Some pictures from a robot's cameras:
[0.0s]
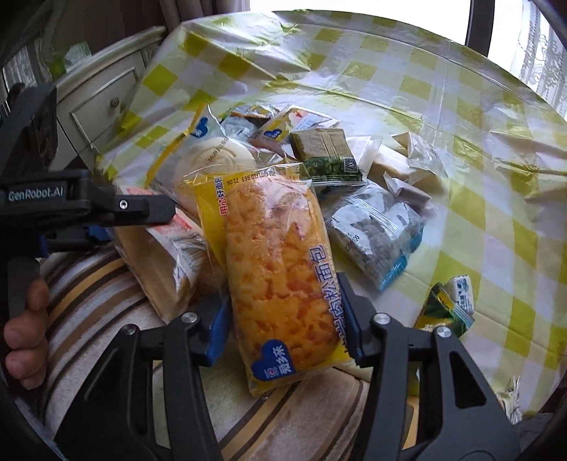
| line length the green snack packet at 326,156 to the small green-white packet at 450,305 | 14.8 centimeters. |
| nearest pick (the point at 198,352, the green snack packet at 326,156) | The point at 198,352. |
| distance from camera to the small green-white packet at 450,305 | 11.3 centimeters. |
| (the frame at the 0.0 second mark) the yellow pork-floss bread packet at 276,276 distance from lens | 9.3 centimeters. |
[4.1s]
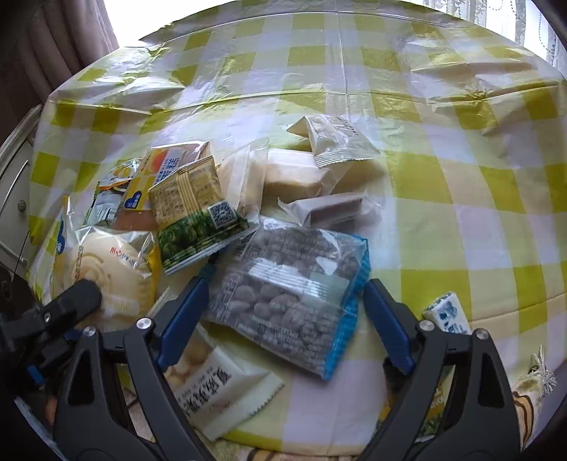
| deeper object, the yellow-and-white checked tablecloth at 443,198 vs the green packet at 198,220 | The yellow-and-white checked tablecloth. |
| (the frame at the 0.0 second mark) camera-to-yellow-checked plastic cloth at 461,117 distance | 25.0 centimeters. |
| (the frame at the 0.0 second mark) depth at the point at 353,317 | 8.0 centimeters. |
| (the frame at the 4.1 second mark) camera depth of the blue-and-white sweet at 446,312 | 8.8 centimeters. |
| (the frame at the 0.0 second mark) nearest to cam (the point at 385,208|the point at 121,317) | The point at 121,317. |
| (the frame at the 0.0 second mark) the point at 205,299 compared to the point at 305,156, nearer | The point at 205,299. |
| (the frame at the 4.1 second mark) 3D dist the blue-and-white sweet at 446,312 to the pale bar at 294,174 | 13.0 centimeters. |
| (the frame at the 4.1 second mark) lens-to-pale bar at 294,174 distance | 14.6 centimeters. |
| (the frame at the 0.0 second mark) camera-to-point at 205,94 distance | 35.0 centimeters. |
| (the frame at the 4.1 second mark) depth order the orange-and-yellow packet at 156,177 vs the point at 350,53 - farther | The point at 350,53. |
